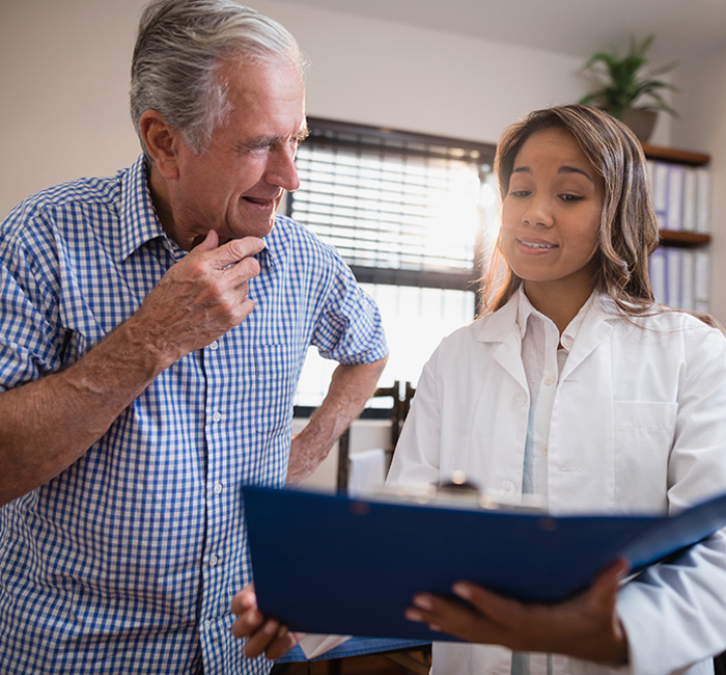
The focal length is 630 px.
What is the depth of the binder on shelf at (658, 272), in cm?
302.7
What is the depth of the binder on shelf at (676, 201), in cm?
307.2
